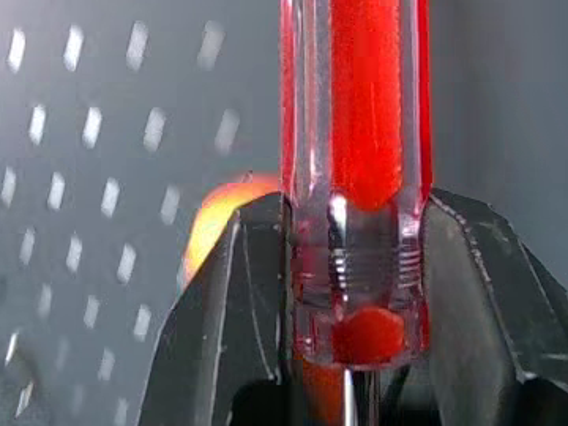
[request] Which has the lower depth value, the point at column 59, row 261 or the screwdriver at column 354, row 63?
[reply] The screwdriver at column 354, row 63 is in front.
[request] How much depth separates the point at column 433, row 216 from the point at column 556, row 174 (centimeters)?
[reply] 4.8 centimetres behind.
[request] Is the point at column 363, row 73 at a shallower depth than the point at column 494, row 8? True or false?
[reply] true
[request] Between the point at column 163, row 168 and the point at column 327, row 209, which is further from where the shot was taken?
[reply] The point at column 163, row 168.
